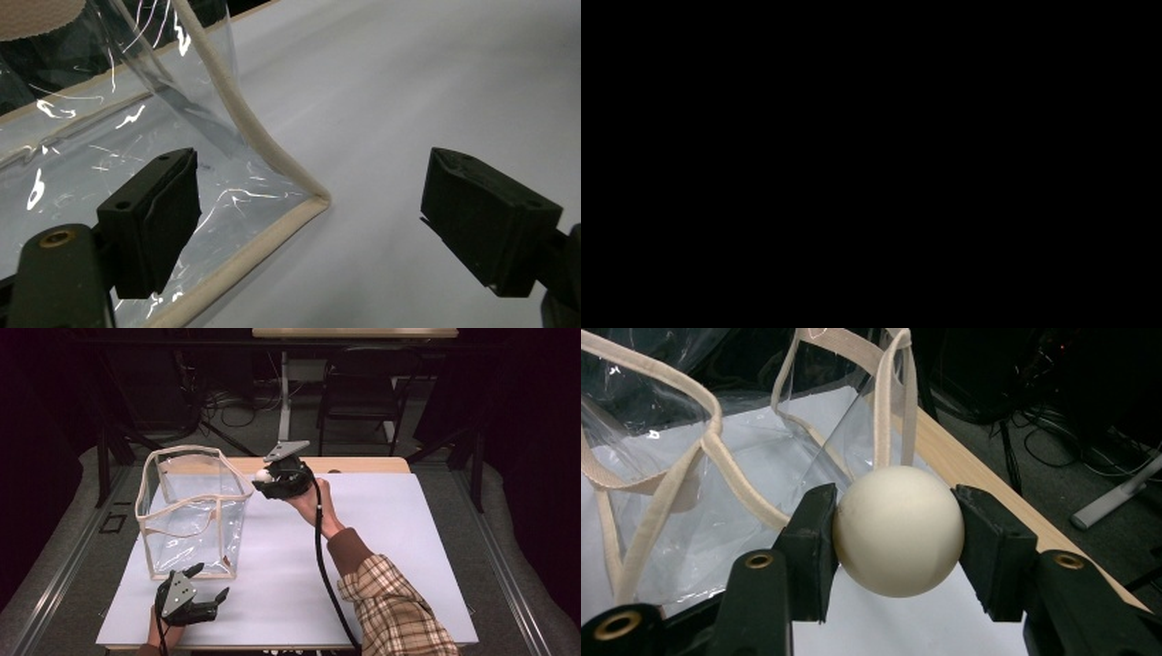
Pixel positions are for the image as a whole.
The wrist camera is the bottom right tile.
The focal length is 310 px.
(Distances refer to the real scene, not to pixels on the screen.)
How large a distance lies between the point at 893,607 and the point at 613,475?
23.5 centimetres

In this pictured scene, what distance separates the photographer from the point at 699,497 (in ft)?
0.575

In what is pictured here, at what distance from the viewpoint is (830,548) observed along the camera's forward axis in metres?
0.086

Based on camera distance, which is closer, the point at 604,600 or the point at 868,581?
the point at 868,581

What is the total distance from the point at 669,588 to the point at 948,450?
15.18 inches

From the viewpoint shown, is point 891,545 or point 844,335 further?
point 844,335

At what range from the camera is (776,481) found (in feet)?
1.198

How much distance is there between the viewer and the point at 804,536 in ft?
0.237

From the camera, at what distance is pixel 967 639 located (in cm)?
27.4

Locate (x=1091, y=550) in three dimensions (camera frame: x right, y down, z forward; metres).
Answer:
(0.823, 0.218, 1.150)

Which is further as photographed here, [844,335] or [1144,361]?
[1144,361]

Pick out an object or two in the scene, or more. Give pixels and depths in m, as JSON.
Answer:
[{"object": "bag", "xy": [698, 497], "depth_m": 0.174}, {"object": "ball", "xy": [898, 531], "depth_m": 0.082}]

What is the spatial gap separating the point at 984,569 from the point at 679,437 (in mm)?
417

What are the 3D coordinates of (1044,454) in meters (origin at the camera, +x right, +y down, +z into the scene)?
(0.833, -0.185, 1.480)

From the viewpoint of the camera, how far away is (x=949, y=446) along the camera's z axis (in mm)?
477

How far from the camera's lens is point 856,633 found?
26.7 centimetres

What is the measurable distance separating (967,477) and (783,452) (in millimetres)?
255

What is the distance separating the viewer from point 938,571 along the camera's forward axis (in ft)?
0.281
